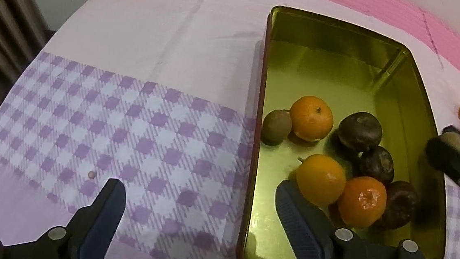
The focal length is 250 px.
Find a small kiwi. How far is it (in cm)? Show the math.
Location: (275, 125)
Endpoints: (261, 126), (291, 129)
Apparent size = √((291 - 261)² + (129 - 126)²) = 30 px
Physical size ≈ 2.4 cm
Depth = focal length × physical size / apparent size = 250 × 2.4 / 30 = 20.0 cm
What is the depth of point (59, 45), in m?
0.268
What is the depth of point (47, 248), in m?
0.062
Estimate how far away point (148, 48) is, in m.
0.257
